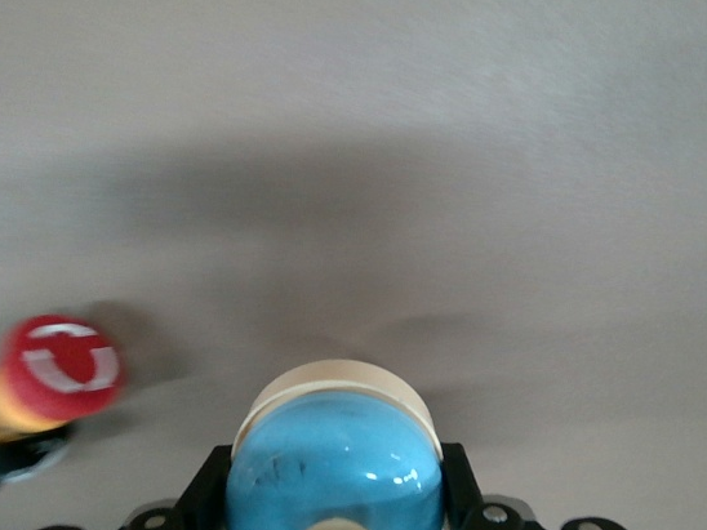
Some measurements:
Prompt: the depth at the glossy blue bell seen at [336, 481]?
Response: approximately 11.5 cm

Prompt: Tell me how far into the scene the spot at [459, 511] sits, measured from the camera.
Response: approximately 11.6 cm

